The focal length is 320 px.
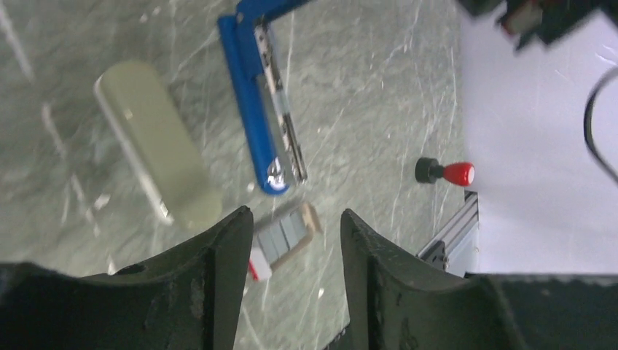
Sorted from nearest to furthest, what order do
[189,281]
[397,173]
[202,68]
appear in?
[189,281]
[202,68]
[397,173]

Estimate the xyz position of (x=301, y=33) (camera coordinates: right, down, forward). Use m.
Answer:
(-0.006, -0.136, 0.297)

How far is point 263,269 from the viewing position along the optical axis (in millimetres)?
269

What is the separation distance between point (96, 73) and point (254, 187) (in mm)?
141

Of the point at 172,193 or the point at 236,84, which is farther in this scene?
the point at 236,84

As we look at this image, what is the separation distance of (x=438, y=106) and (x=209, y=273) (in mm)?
513

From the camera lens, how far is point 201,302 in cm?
7.8

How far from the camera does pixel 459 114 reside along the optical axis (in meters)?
0.582

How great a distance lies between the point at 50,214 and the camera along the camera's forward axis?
0.181 meters

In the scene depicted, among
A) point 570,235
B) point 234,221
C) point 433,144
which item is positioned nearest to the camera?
point 234,221

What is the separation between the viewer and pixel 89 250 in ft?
0.645

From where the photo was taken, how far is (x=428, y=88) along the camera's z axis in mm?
484

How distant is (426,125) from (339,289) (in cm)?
28.7

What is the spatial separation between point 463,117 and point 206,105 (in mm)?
516

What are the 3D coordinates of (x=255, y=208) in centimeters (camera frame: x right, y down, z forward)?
(-4.7, 2.9, 28.2)

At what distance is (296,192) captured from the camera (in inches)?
12.39

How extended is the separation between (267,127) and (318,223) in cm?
11.9

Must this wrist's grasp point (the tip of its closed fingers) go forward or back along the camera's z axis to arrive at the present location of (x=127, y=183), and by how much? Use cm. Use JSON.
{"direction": "forward", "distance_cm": 5.8}

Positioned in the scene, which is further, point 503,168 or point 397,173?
point 503,168

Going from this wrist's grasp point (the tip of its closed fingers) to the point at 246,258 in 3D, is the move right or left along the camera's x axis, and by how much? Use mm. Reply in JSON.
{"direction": "left", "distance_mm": 20}

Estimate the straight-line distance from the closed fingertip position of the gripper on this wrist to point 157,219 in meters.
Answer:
0.127

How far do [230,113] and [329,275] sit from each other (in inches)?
8.59

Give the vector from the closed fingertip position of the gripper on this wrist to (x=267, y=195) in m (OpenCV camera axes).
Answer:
(-0.031, 0.000, 0.141)

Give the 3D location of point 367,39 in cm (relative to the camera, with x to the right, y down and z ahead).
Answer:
(7.0, -16.2, 36.8)

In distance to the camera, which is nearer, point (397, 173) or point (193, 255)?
point (193, 255)

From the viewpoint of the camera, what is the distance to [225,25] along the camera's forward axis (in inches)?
9.02

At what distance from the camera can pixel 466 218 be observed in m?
0.658
